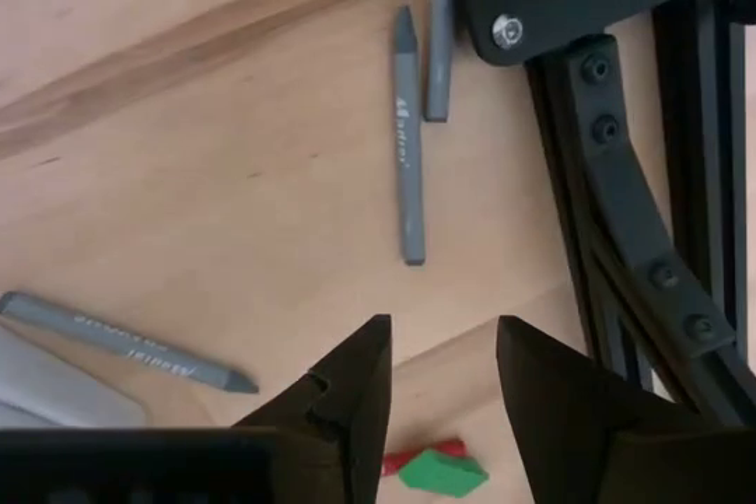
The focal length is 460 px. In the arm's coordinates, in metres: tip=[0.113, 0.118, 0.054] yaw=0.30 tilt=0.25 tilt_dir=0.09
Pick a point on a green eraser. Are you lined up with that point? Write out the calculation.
Green eraser: pixel (441, 471)
Where the gripper would land: (390, 234)
Offset right in the picture: about 0.022 m
Offset up in the picture: about -0.117 m
Picture right, in the arm's axes = (cos(yaw), sin(yaw)) = (cos(0.30), sin(0.30)) = (0.955, 0.296)
Picture up, in the arm's axes = (-sin(yaw), cos(yaw)) = (-0.296, 0.955)
Move = offset right * picture right + offset up * picture up = 0.022 * (0.955, 0.296) + (-0.117) * (-0.296, 0.955) = (0.056, -0.105) m
Target = tip + move = (0.113, 0.118) + (0.056, -0.105) = (0.169, 0.013) m
Distance to move = sqrt(0.056^2 + (-0.105)^2) = 0.119 m
Lined up (within 0.02 m)? 0.119 >= 0.02, so no
